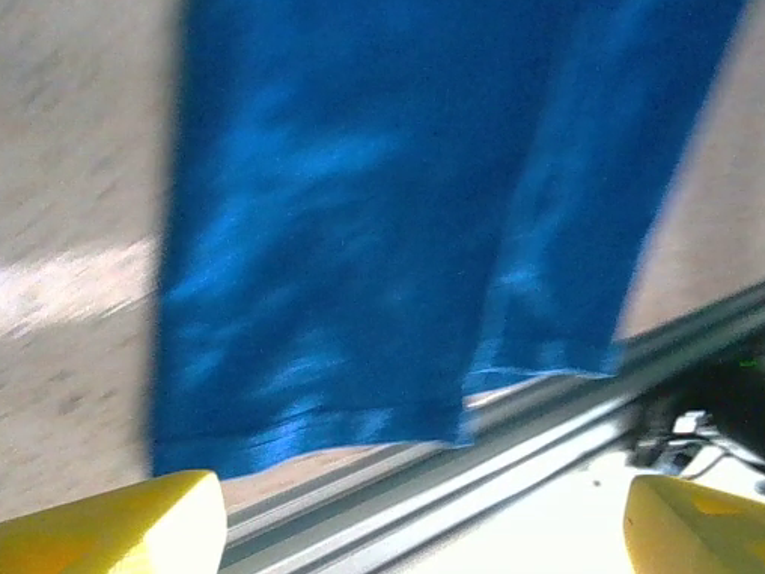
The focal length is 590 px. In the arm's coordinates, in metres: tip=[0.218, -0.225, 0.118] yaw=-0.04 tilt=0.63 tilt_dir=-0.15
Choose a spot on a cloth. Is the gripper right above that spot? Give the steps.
Cloth: at (435, 122)
Where the gripper would land: (204, 253)
Offset right in the picture ~ 0.081 m
Offset up in the picture ~ 0.025 m
Picture right, in the arm's axes = (cos(yaw), sin(yaw)) = (cos(-0.04), sin(-0.04)) = (0.999, -0.040)
Picture up, in the arm's axes = (-sin(yaw), cos(yaw)) = (0.040, 0.999)
Move = offset right * picture right + offset up * picture up = 0.081 * (0.999, -0.040) + 0.025 * (0.040, 0.999) = (0.082, 0.022) m
New position = tip + move = (0.218, -0.225) + (0.082, 0.022) = (0.300, -0.203) m
Distance to move = sqrt(0.082**2 + 0.022**2) = 0.085 m
Lined up (within 0.02 m)? 0.085 >= 0.02, so no
